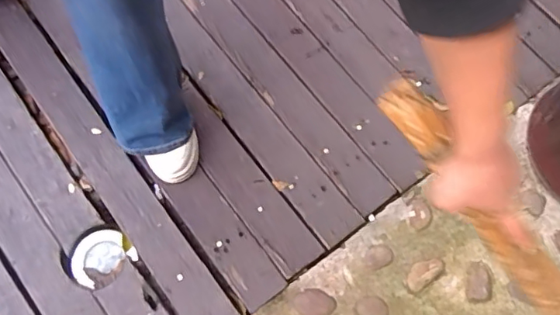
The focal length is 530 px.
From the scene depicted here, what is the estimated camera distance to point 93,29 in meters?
0.691

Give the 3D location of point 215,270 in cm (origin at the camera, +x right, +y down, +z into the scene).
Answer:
(-11.6, 20.2, 95.1)

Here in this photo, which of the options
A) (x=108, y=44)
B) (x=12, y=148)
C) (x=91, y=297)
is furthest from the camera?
(x=12, y=148)

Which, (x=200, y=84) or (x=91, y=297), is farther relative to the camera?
(x=200, y=84)

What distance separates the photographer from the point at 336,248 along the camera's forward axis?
96.5 centimetres

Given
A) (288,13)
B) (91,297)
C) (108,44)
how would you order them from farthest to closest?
(288,13) > (91,297) > (108,44)

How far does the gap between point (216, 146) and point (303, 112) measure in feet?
0.608

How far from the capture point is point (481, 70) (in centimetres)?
36.9

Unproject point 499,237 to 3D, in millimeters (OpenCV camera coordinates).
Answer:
(214, 78, 519)

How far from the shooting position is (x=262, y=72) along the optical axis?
3.578 ft

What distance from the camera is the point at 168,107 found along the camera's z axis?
33.75 inches

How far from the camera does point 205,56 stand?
3.607ft

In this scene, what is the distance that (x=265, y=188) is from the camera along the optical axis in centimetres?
100.3

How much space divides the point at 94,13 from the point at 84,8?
0.49 inches

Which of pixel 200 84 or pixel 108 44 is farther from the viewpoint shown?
pixel 200 84

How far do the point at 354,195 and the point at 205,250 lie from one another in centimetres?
29.5

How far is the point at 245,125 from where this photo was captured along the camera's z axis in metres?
1.043

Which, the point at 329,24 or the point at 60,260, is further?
the point at 329,24

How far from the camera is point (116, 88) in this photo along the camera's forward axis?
80.7 cm

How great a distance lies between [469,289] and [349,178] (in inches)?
11.39

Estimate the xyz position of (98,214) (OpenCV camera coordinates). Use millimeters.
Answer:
(-340, 107, 998)

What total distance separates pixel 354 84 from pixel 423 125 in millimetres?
669

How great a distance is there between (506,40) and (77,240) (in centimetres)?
85.5
